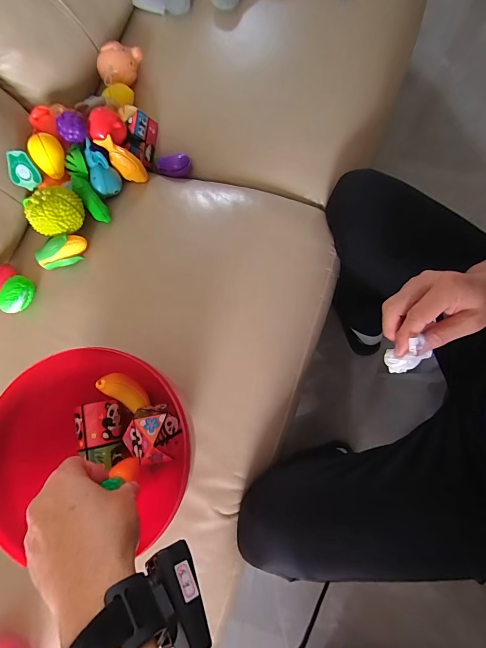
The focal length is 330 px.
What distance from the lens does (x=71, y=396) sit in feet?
1.279

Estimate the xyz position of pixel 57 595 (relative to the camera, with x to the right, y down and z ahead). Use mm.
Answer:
(-121, 176, 217)

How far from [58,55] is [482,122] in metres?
1.464

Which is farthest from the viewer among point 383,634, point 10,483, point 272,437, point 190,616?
point 383,634

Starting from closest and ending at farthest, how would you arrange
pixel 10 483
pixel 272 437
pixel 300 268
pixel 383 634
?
pixel 10 483 < pixel 272 437 < pixel 300 268 < pixel 383 634

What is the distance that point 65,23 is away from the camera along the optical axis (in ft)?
1.811

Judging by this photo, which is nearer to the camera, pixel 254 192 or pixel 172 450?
pixel 172 450

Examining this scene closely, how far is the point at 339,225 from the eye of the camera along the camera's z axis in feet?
1.793

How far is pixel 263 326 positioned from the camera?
0.517m

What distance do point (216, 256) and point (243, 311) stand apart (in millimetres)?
100

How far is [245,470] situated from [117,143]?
0.539 m

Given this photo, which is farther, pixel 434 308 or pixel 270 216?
pixel 270 216

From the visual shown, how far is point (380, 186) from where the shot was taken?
499mm

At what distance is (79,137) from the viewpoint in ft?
1.689

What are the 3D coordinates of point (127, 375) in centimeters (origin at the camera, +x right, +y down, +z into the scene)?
(-14.4, 6.3, 41.4)

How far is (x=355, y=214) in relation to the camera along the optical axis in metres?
0.531

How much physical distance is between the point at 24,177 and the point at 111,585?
56.6 centimetres

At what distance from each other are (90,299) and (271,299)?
283 millimetres

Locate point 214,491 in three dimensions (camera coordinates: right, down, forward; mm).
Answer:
(-38, 221, 442)

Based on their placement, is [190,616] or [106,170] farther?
[106,170]

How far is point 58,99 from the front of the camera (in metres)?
0.608

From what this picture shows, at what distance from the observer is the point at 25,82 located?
55.0 cm

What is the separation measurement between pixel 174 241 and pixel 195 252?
3.9 centimetres
